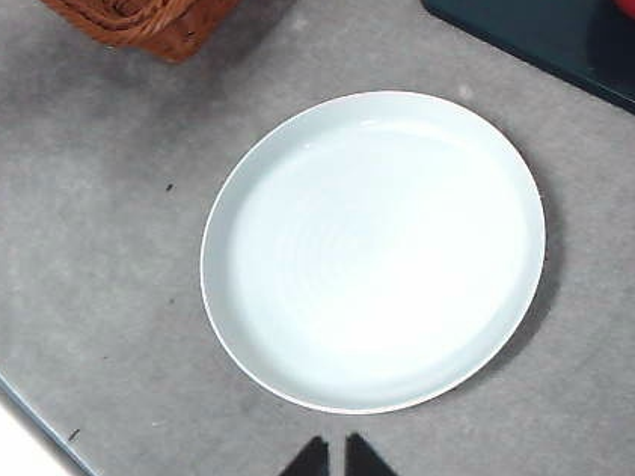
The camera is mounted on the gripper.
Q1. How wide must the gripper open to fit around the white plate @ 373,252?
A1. About 7.3 in.

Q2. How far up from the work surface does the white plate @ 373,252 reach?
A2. I'd say 0.6 in.

